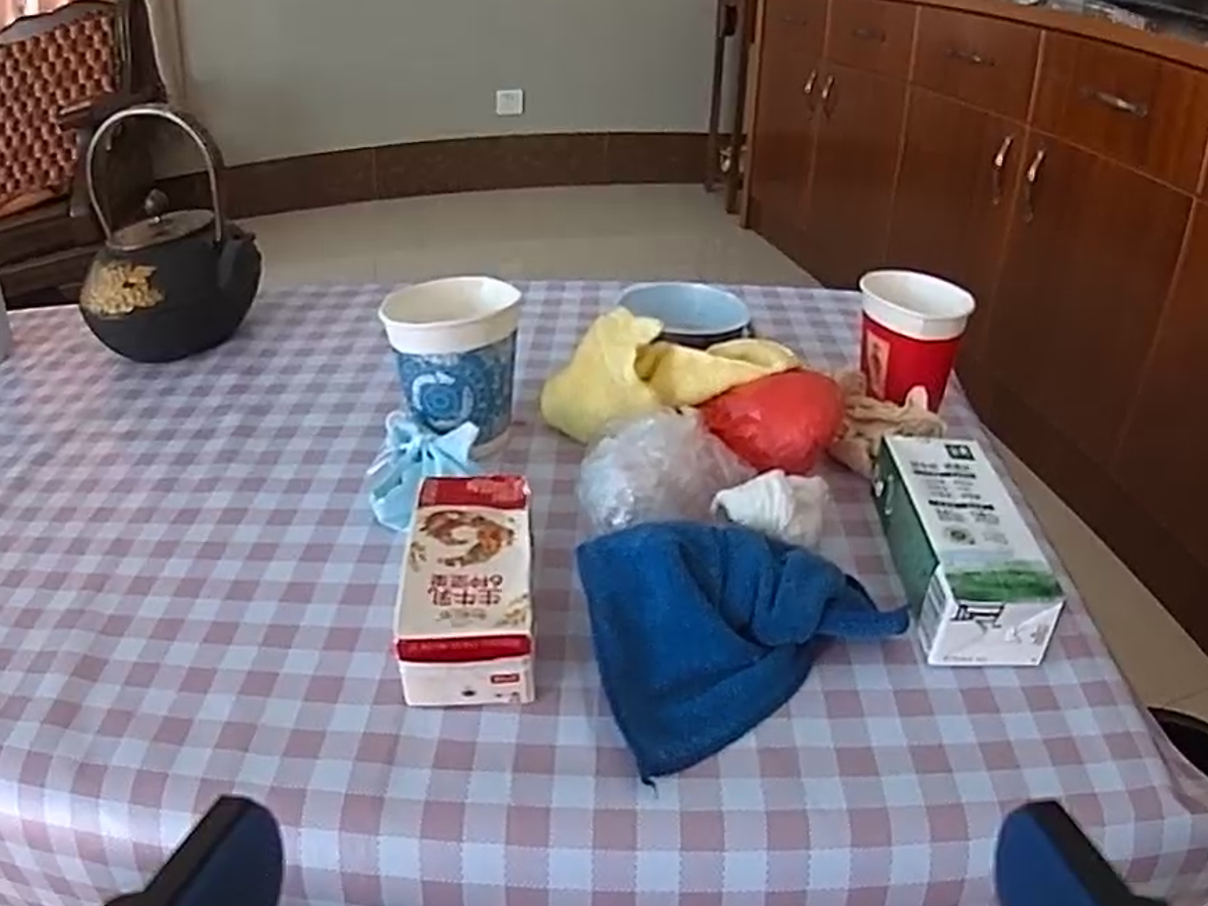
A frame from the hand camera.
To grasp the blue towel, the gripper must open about 4.0 inches.
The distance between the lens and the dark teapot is 20.4 inches.
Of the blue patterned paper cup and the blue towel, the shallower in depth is the blue towel.
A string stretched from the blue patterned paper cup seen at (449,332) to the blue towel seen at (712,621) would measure 7.9 inches.
